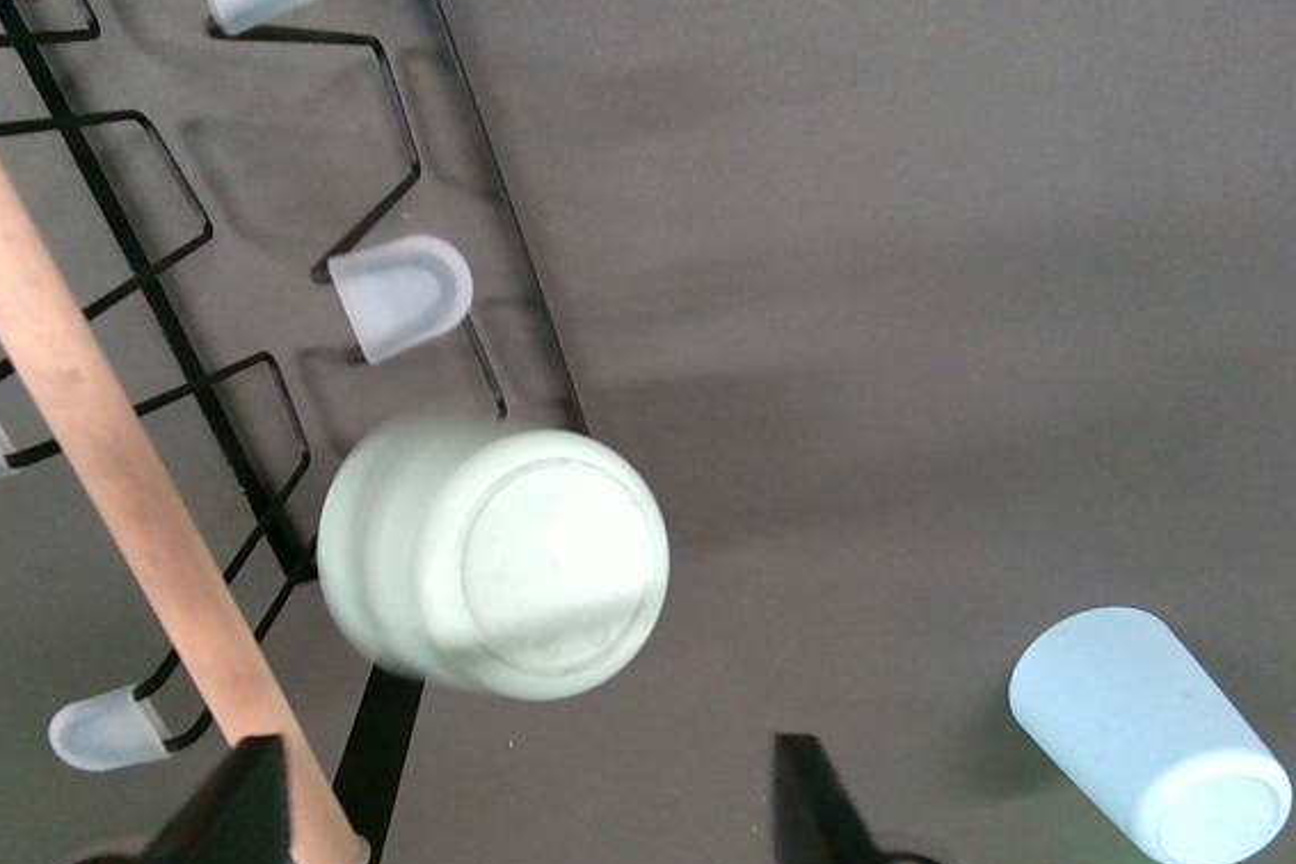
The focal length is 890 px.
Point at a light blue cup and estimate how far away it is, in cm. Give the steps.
Location: (1150, 737)
Opposite edges: (1088, 799), (1217, 683)
Apparent span = √((1217 − 1088)² + (799 − 683)²) = 173 px
True span ≈ 6.7 cm
Depth = focal length × true span / apparent span = 890 × 6.7 / 173 = 34.5 cm
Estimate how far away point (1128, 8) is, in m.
0.289
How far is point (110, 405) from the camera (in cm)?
15.7
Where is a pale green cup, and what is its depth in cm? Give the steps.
Location: (497, 558)
Opposite edges: (468, 691), (516, 425)
Apparent span = √((516 − 468)² + (691 − 425)²) = 270 px
True span ≈ 6.0 cm
Depth = focal length × true span / apparent span = 890 × 6.0 / 270 = 19.8 cm
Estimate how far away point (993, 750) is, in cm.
41.0
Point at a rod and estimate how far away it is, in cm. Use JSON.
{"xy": [88, 410], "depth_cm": 15.5}
